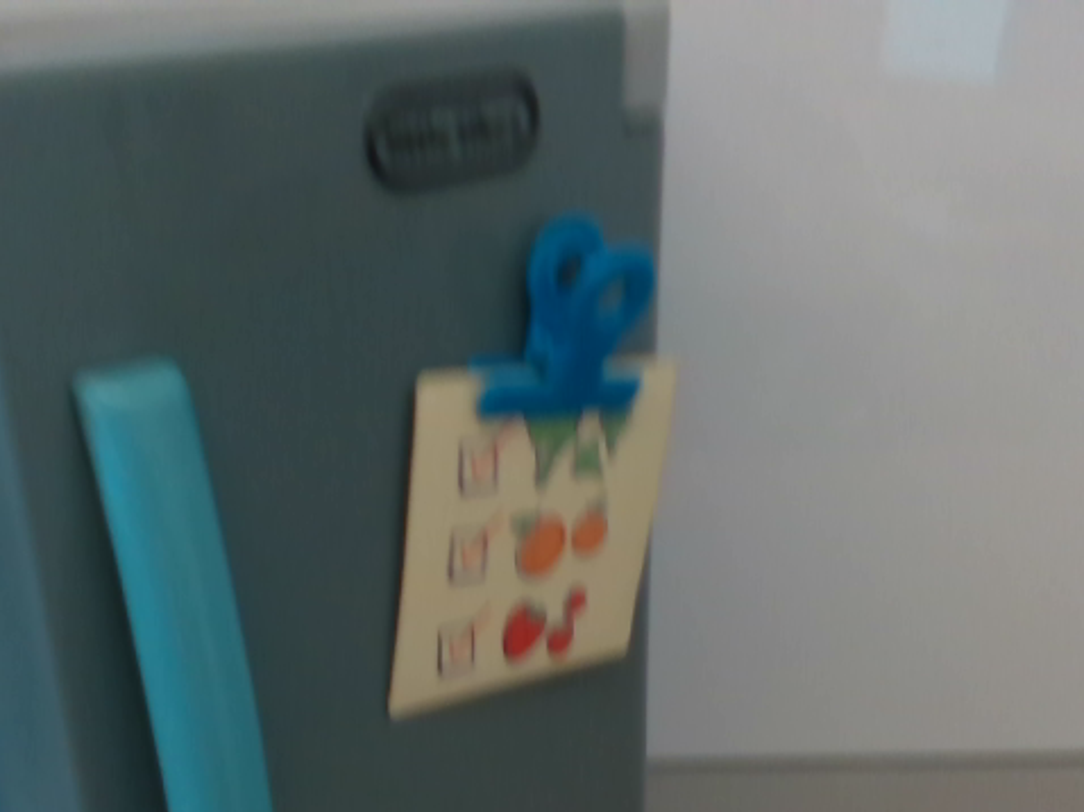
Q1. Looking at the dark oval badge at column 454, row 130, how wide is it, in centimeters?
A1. That'd be about 2.1 cm.

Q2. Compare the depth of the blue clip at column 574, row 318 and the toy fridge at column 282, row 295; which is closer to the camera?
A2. The toy fridge.

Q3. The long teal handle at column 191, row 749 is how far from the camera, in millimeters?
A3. Looks like 246 mm.

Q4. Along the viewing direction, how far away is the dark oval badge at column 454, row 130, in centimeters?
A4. Roughly 27.5 cm.

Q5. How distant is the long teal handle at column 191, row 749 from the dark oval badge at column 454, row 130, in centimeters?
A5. Just about 13.1 cm.

